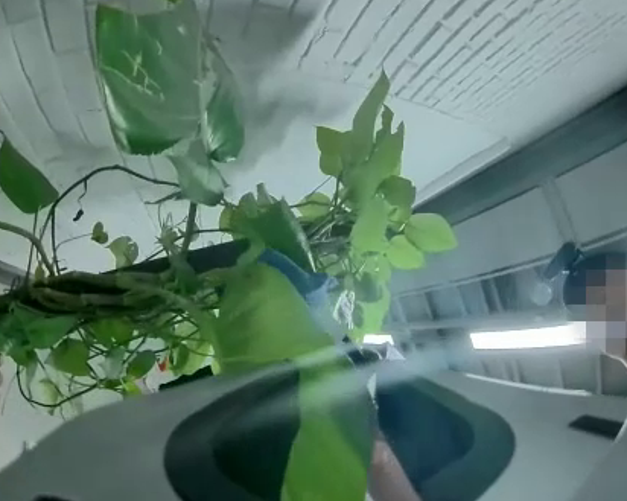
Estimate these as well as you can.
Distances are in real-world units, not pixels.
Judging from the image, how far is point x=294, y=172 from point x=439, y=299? 9.2 ft
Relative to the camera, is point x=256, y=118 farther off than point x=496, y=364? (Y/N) N
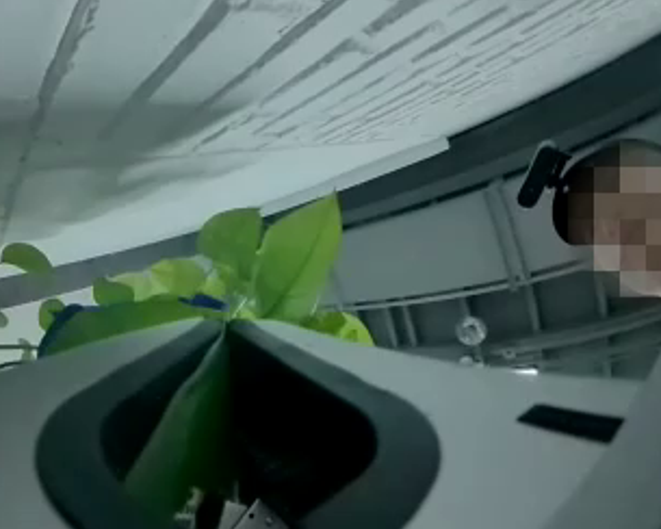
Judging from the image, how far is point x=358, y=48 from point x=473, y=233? 6.2 ft
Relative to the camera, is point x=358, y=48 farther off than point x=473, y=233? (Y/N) N
